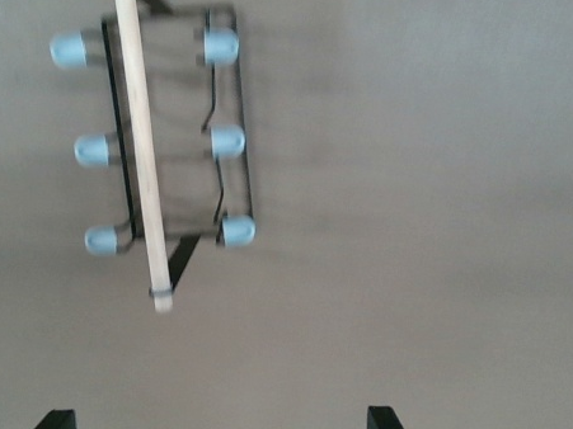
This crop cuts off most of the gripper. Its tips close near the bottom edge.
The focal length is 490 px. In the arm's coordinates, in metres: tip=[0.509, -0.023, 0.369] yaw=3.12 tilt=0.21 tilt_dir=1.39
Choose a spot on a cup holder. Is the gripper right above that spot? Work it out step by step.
Cup holder: pixel (165, 140)
Spot straight below the gripper: (257, 184)
Offset right in the picture ≈ -0.095 m
Offset up in the picture ≈ 0.049 m
Picture right, in the arm's axes = (cos(yaw), sin(yaw)) = (cos(3.12), sin(3.12)) = (-1.000, 0.022)
Picture up, in the arm's axes = (-sin(yaw), cos(yaw)) = (-0.022, -1.000)
Move = offset right × picture right + offset up × picture up = -0.095 × (-1.000, 0.022) + 0.049 × (-0.022, -1.000) = (0.094, -0.051) m
Target = tip + move = (0.509, -0.023) + (0.094, -0.051) = (0.603, -0.074) m
Distance to move = √(0.094² + (-0.051)²) = 0.107 m
Lined up (within 0.02 m)? 0.107 ≥ 0.02, so no
